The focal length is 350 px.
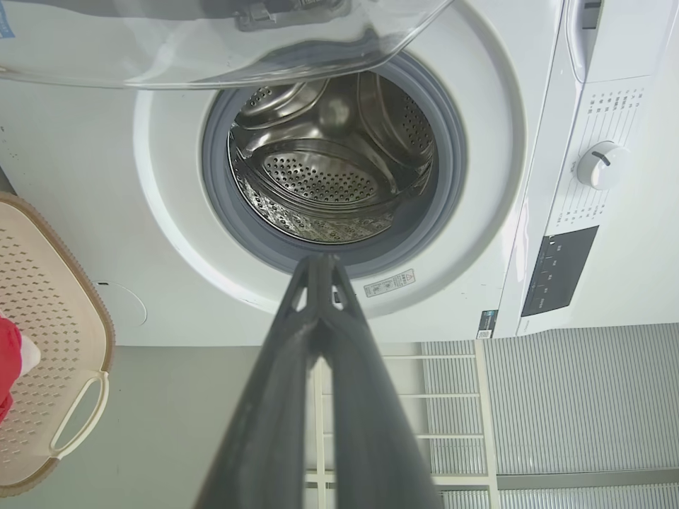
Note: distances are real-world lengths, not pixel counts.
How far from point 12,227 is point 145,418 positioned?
56.0cm

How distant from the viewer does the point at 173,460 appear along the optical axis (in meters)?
0.860

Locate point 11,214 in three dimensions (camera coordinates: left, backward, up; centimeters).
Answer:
(36.9, -36.6, 4.5)

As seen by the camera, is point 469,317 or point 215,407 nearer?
point 469,317

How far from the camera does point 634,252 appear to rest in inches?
20.69

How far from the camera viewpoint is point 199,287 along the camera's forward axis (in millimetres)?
548

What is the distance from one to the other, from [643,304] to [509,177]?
15.25 inches

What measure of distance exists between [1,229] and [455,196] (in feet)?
1.815

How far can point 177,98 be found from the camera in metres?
0.404

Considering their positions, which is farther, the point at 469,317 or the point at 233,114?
the point at 469,317

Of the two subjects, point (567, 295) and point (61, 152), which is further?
point (567, 295)

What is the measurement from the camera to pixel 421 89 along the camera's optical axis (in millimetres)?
392

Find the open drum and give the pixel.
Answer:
[328, 170]

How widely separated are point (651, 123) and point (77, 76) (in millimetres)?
688

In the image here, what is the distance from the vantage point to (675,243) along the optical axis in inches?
20.41

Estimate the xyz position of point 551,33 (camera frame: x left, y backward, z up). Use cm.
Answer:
(-21.4, -34.3, 22.3)

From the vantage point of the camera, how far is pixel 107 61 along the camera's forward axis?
14.55 inches

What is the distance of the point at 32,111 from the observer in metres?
0.403
